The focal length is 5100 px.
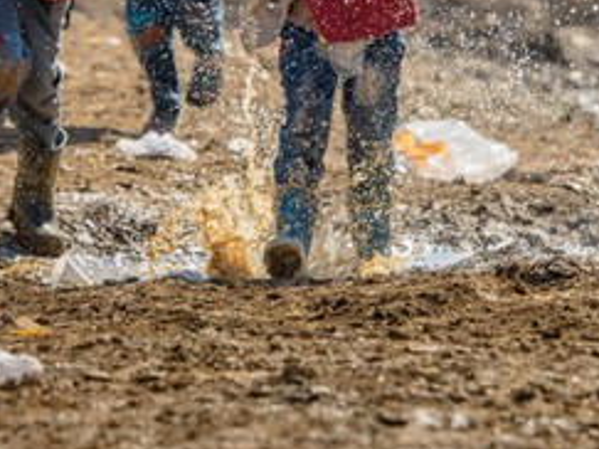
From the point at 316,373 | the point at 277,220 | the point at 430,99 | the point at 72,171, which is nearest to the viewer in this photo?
the point at 316,373

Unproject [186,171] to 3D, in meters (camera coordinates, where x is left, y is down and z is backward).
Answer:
(0.40, -0.19, -18.22)

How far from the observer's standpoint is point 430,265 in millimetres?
15518

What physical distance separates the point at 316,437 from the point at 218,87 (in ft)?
31.8

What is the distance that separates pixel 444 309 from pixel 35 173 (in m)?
2.73

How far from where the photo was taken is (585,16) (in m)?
33.3

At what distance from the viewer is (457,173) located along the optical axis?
18.4 meters

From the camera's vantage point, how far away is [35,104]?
15.5 metres

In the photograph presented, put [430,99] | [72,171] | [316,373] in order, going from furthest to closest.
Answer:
1. [430,99]
2. [72,171]
3. [316,373]

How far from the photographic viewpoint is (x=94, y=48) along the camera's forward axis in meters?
26.3

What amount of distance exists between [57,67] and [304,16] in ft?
3.70

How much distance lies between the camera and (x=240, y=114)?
67.1ft

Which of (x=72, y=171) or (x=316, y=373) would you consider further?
(x=72, y=171)

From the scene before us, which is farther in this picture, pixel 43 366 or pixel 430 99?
pixel 430 99

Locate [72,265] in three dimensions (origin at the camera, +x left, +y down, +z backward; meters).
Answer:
(0.65, 0.12, -14.76)

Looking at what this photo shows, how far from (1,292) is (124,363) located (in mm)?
2081

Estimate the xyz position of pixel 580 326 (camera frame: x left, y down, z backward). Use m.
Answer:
(-0.69, 0.25, -12.55)

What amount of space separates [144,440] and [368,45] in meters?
4.49

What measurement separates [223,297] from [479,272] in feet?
3.38

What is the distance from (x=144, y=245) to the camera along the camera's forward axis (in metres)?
16.1

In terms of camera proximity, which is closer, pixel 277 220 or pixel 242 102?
pixel 277 220

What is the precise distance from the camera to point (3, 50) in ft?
49.1

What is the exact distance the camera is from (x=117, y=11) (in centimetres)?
3171
